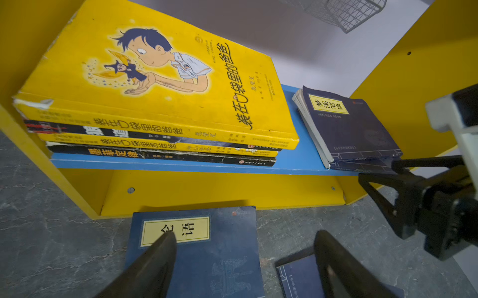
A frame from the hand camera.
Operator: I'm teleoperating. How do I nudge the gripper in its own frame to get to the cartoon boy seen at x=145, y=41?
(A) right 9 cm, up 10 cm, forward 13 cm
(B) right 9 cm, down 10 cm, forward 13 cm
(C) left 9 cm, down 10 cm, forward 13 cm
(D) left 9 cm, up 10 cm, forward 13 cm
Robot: D
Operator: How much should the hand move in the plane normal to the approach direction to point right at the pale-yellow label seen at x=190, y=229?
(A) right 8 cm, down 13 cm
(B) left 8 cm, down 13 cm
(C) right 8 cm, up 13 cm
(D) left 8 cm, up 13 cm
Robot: B
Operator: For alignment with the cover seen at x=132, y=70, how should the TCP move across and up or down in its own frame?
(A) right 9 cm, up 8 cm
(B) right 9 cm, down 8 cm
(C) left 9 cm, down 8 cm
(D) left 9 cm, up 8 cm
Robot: D
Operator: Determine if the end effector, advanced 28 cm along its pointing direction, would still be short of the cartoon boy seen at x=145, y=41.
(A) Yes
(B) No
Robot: B
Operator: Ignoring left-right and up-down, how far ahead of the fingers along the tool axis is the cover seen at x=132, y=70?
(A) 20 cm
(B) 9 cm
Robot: B
